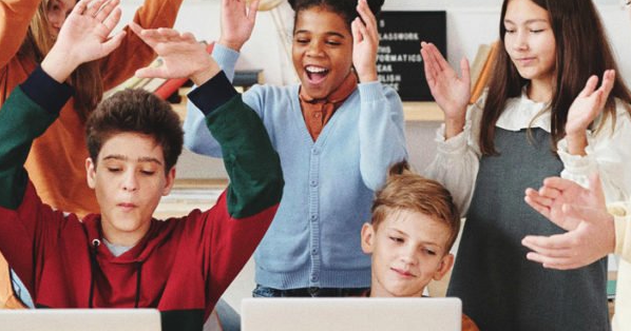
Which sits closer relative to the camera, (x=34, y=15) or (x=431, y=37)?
(x=34, y=15)

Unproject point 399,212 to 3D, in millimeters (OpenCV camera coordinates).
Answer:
(166, 93, 2059)

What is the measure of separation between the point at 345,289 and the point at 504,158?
44 centimetres

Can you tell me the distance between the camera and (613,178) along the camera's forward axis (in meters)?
2.01

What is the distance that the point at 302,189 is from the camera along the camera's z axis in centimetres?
223

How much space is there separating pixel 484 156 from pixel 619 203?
31cm

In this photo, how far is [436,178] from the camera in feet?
7.12

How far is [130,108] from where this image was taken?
6.56 ft

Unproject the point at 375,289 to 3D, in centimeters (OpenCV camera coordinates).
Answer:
(12, 25, 207)

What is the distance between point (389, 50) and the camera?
3444 mm

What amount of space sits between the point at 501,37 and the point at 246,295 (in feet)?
4.67

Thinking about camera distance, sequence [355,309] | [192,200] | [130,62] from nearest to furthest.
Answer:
[355,309] < [130,62] < [192,200]

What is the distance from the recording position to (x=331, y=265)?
7.27 feet

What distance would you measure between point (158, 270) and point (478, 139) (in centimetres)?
72

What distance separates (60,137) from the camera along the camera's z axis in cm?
236

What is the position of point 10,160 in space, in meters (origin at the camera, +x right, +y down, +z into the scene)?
(-0.54, -0.01, 1.81)

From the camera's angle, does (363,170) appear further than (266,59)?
No

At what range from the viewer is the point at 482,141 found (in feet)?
7.04

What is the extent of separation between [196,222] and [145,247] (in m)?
0.12

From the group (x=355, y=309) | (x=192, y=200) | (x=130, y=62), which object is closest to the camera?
(x=355, y=309)

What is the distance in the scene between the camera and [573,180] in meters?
1.92

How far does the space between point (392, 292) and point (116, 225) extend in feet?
1.80

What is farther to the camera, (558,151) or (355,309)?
(558,151)
